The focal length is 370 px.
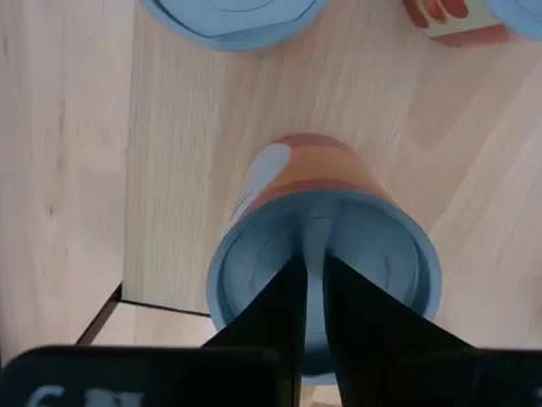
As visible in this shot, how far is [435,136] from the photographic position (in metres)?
0.165

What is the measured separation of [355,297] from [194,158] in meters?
0.118

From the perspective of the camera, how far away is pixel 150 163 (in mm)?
175

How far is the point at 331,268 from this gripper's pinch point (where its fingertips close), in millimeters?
14

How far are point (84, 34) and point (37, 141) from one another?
0.221 feet

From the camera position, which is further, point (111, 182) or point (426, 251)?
point (111, 182)

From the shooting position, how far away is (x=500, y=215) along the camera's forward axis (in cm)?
17.7

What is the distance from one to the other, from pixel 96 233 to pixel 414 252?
196mm

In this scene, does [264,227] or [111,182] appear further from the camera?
[111,182]

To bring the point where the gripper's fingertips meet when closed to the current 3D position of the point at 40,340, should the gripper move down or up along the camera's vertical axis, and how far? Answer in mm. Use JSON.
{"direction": "down", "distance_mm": 77}

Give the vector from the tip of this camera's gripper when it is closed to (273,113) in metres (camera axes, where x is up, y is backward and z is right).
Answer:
(0.060, -0.056, -0.011)

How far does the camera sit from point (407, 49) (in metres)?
0.154

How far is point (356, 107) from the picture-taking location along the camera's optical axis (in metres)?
0.163

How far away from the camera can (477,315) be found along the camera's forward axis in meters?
0.245

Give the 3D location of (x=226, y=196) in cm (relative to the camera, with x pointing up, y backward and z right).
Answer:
(0.4, -17.9, -2.2)

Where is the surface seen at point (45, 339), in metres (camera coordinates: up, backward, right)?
(-0.096, -0.259, -0.160)

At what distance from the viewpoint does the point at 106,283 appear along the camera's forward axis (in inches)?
9.54

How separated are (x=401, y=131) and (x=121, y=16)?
152mm

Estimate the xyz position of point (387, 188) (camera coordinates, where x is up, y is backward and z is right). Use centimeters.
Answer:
(0.7, -17.3, 5.6)

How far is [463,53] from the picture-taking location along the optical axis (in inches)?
6.04

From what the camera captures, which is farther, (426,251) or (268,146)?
(268,146)

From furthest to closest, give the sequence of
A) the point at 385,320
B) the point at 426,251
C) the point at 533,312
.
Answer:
the point at 533,312 > the point at 426,251 > the point at 385,320

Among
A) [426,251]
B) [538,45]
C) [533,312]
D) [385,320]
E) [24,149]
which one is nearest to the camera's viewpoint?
[385,320]

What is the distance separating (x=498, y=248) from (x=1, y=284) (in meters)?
0.304

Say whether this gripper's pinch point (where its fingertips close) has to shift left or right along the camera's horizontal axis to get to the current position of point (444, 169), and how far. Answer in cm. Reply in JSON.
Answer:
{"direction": "right", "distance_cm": 6.9}

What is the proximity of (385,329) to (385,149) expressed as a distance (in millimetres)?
119

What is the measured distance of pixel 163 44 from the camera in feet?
0.521
